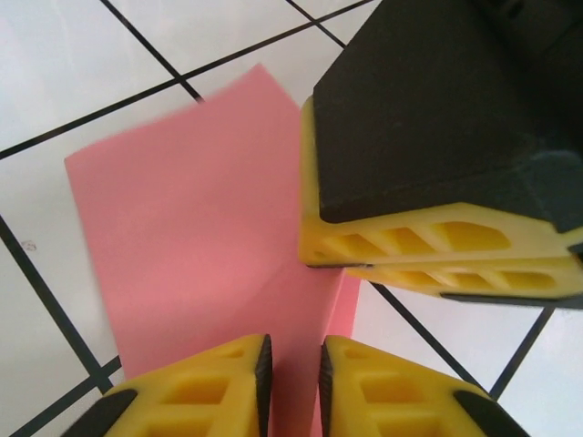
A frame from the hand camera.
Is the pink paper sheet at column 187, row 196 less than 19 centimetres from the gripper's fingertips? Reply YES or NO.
YES
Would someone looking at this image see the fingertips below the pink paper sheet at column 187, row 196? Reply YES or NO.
YES
